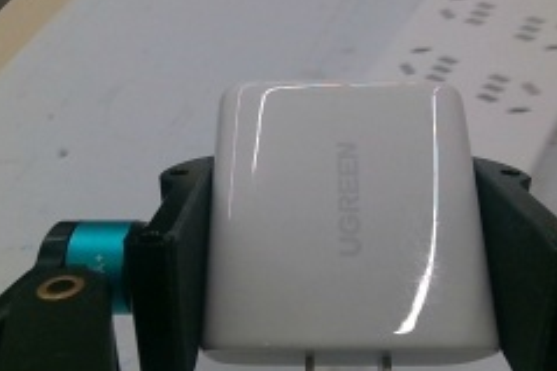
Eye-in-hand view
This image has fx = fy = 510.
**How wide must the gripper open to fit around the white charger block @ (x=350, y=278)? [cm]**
4.9 centimeters

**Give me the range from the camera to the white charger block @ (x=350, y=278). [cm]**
9.0 centimeters

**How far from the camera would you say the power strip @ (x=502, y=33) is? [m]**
0.245 meters

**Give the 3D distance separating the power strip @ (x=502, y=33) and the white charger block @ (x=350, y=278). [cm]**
20.2 centimeters

